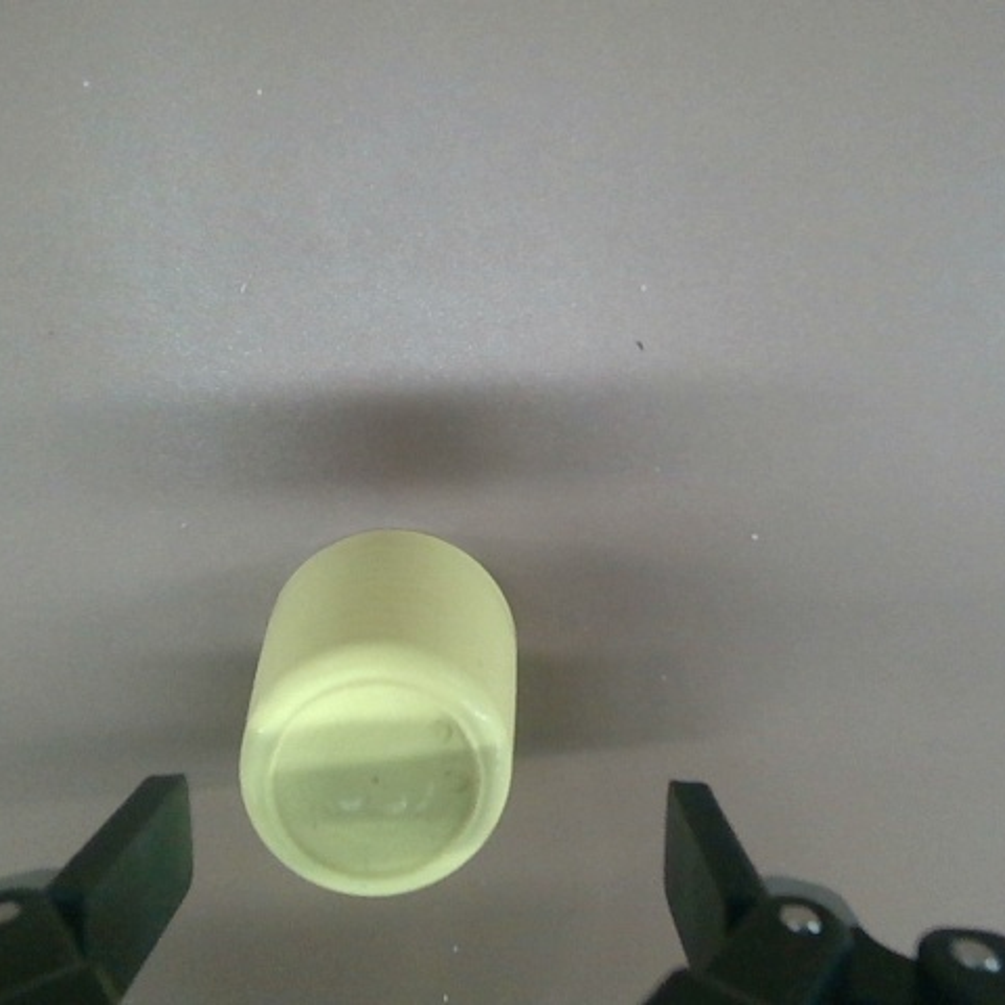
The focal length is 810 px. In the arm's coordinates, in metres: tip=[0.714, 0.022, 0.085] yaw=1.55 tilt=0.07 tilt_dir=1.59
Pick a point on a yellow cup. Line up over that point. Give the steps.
Yellow cup: at (386, 712)
Spot straight below the gripper: (435, 790)
Error right in the picture ≈ -0.009 m
Error up in the picture ≈ 0.017 m
Picture right, in the arm's axes = (cos(yaw), sin(yaw)) = (cos(1.55), sin(1.55)) = (0.021, 1.000)
Picture up, in the arm's axes = (-sin(yaw), cos(yaw)) = (-1.000, 0.021)
Move = error right × picture right + error up × picture up = -0.009 × (0.021, 1.000) + 0.017 × (-1.000, 0.021) = (-0.017, -0.009) m
New position = tip + move = (0.714, 0.022) + (-0.017, -0.009) = (0.697, 0.013) m
Distance to move = √((-0.017)² + (-0.009)²) = 0.019 m
Lined up already (within 0.02 m)? 0.019 < 0.02, so yes
